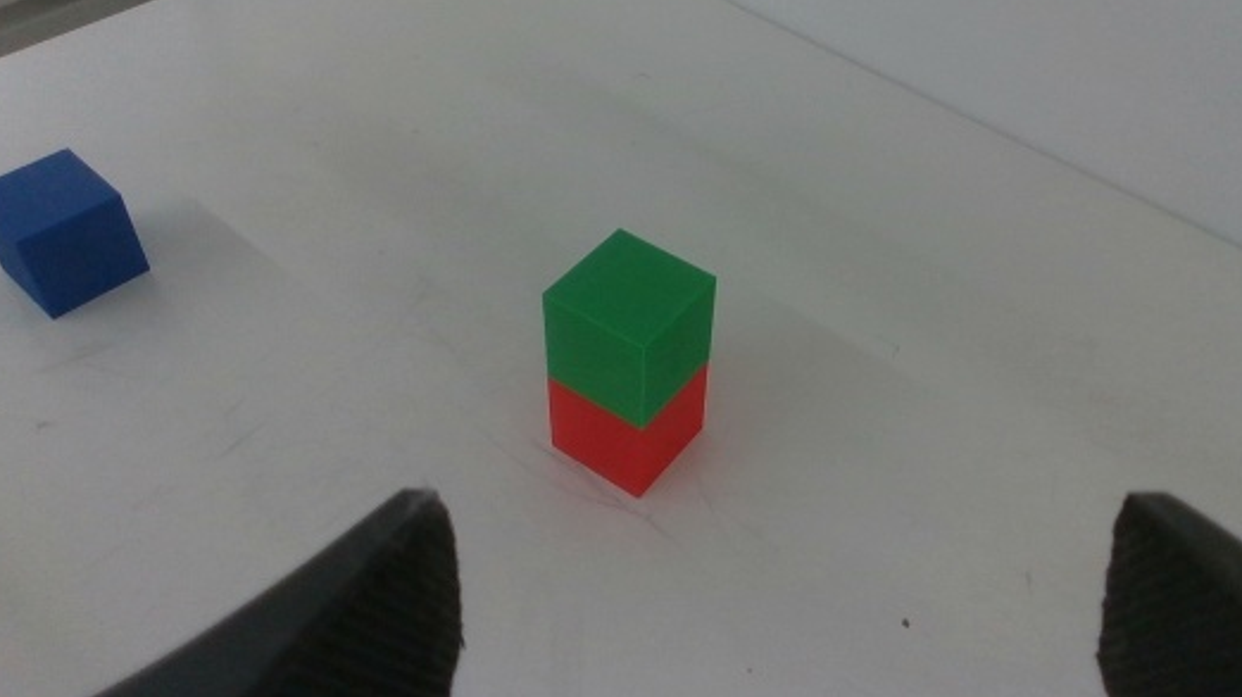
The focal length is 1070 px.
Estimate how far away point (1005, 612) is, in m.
0.456
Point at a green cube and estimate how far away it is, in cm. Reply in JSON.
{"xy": [631, 327], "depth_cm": 41.5}
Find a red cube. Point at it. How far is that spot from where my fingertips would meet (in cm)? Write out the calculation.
Where the fingertips would meet: at (791, 560), depth ≈ 11.9 cm
Red cube: at (631, 434), depth ≈ 45.0 cm
Forward = object depth − fingertip depth = 45.0 − 11.9 = 33.1 cm
Right of the fingertips ≈ -4.8 cm
Down from the fingertips ≈ 3.6 cm
Total distance = √(forward² + right² + down²) = √(33.1² + (-4.8)² + 3.6²) = 33.6 cm
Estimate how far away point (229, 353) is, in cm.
52.0
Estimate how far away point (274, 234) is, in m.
0.577
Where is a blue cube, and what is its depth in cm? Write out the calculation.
Location: (58, 231)
Edge pixels: (27, 167), (94, 296)
Apparent span = √((94 − 27)² + (296 − 167)²) = 145 px
Real span ≈ 6.9 cm
Depth = focal length × real span ÷ apparent span = 1070 × 6.9 ÷ 145 = 50.9 cm
